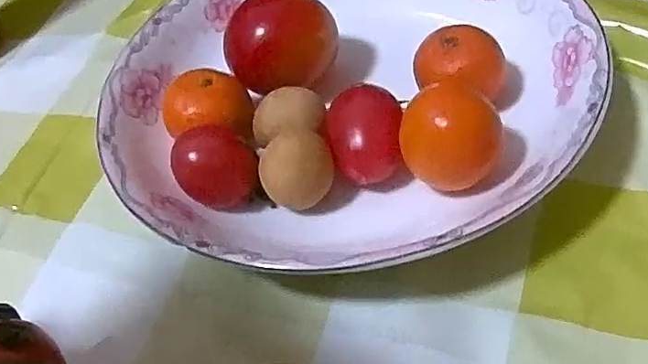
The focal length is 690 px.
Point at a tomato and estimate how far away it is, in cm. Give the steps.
Location: (278, 32)
Edges: (223, 47), (337, 31)
Apparent span = sqrt((337 - 223)^2 + (47 - 31)^2) = 115 px
True span ≈ 4.3 cm
Depth = focal length * true span / apparent span = 690 * 4.3 / 115 = 25.8 cm
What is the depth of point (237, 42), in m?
0.24
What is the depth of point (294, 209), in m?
0.22
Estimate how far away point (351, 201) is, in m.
0.23
